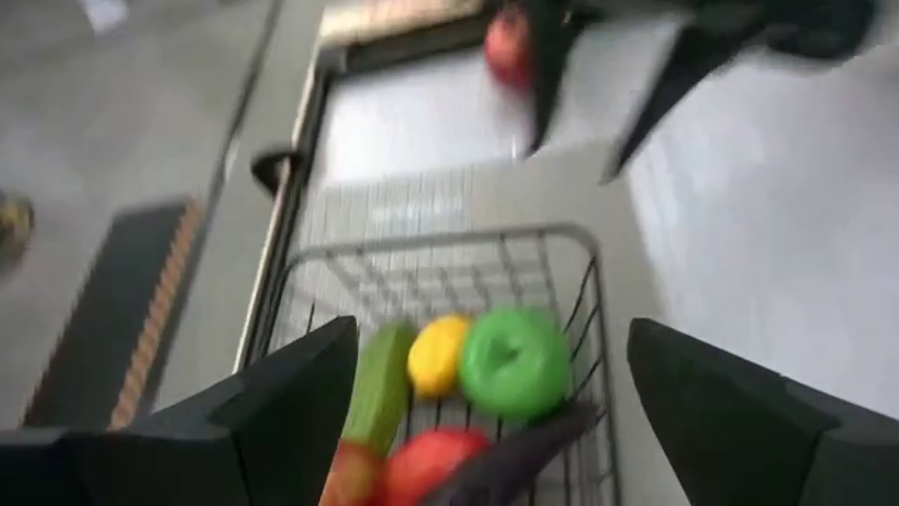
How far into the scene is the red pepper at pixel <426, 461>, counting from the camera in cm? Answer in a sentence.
I'd say 29.5cm.

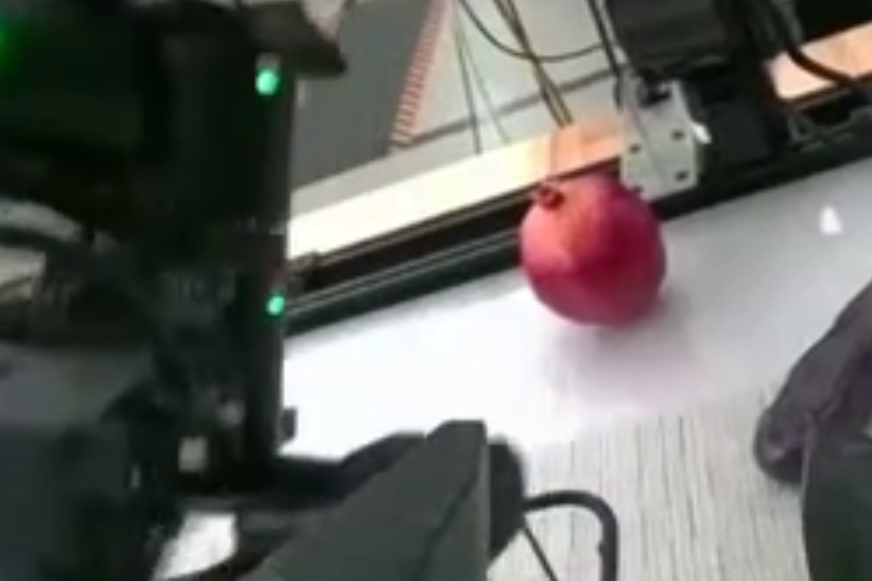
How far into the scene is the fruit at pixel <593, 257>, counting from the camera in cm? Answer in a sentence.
I'd say 59.8cm.

